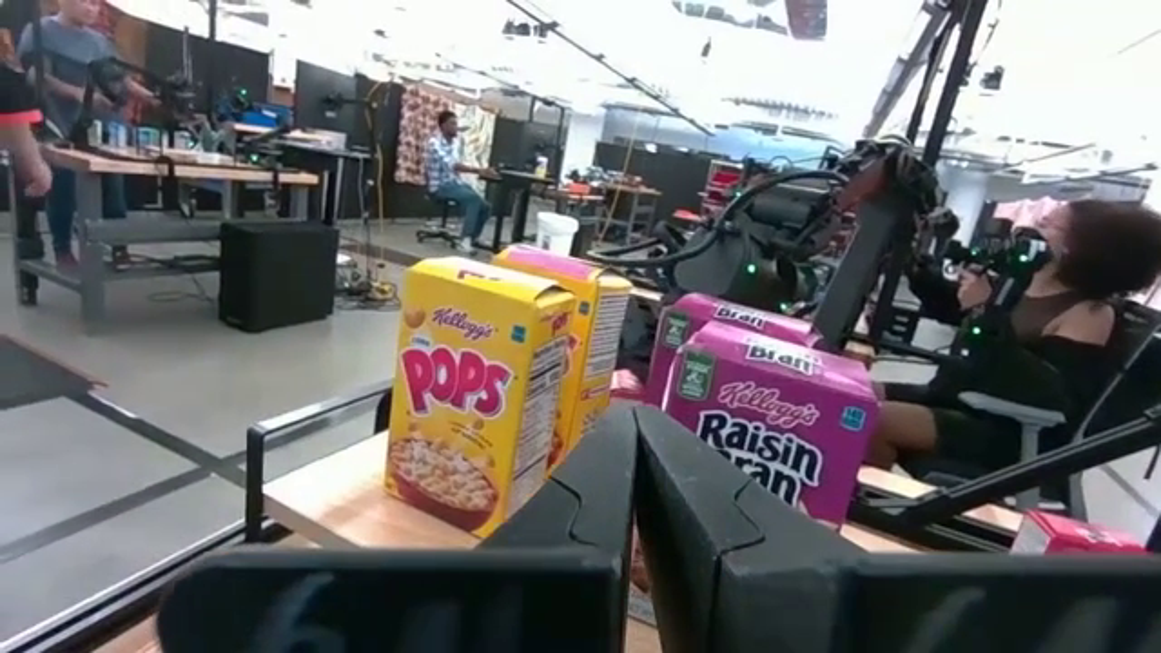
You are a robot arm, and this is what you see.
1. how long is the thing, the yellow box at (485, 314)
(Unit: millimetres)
131mm
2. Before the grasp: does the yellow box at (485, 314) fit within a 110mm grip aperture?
yes
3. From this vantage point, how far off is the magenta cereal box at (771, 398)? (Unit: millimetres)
225mm
